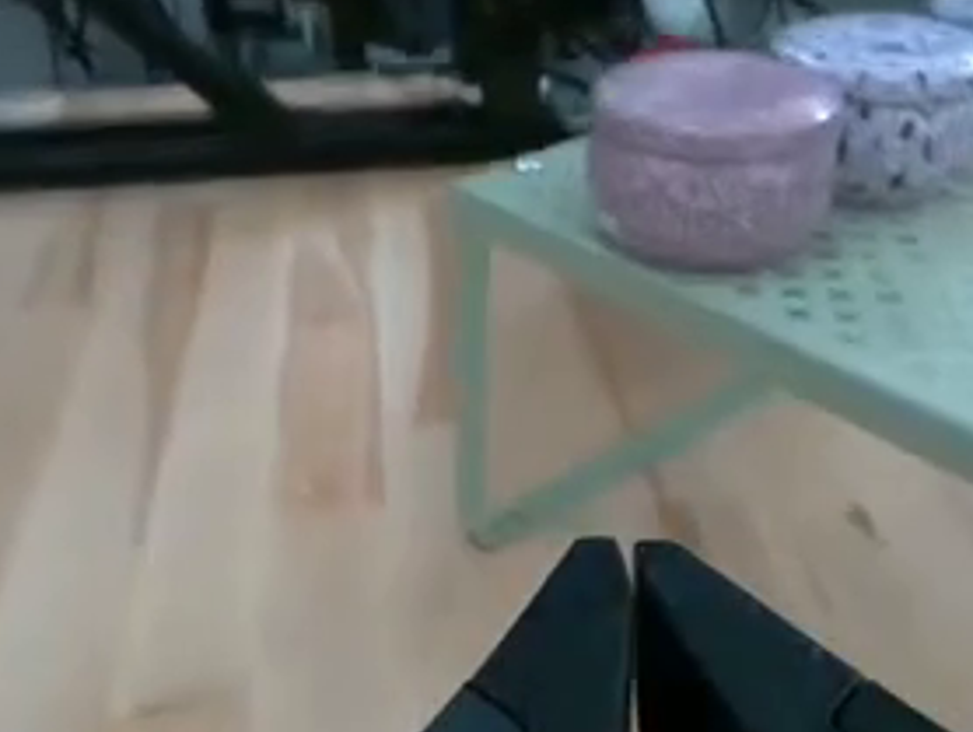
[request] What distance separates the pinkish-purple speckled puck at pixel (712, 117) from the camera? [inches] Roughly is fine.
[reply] 10
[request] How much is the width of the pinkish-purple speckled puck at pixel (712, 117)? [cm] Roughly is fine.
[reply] 6
